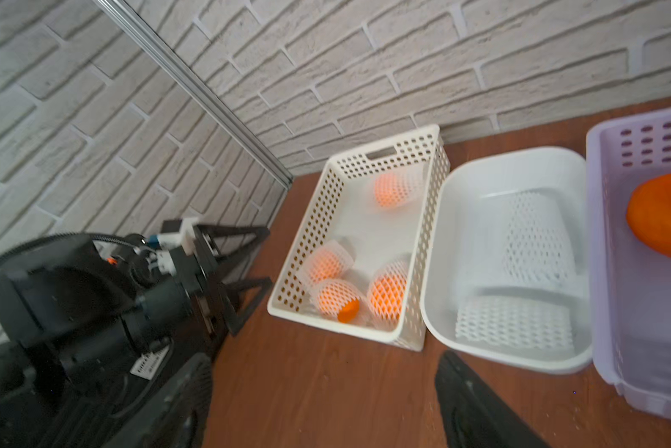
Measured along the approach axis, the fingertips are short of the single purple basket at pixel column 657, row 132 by 23 cm.
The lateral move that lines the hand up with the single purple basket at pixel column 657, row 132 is 34 cm right.
